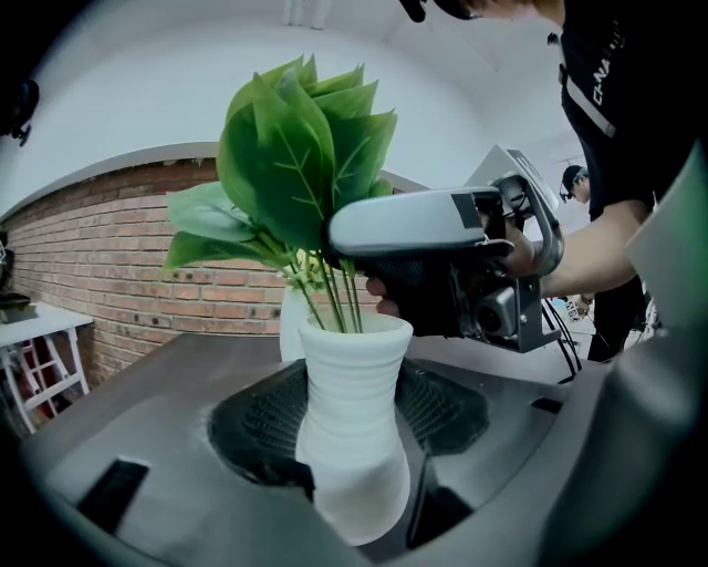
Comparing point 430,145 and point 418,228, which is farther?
point 430,145

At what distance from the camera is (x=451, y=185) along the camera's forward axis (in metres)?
0.763

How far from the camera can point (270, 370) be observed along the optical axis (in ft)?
1.166

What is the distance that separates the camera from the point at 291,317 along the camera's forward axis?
0.380m

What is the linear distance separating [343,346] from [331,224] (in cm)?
5.5

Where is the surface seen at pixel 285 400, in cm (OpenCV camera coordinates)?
(-3.2, 5.7, 6.7)

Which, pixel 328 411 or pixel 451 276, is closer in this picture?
pixel 328 411

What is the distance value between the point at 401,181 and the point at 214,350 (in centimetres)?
94.9

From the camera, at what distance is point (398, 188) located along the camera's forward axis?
728 mm

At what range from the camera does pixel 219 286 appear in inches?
20.49

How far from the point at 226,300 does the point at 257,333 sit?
6.70 inches

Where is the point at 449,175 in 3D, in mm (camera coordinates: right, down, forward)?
(535, -587, 761)

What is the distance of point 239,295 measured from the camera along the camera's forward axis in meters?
0.548

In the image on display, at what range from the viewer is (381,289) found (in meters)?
0.120

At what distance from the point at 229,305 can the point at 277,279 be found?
0.205 metres

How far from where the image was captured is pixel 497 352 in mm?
454

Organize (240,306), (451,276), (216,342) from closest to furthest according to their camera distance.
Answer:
1. (451,276)
2. (216,342)
3. (240,306)

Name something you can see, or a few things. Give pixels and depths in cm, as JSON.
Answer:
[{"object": "white ribbed vase", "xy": [354, 432], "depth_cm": 7.1}]
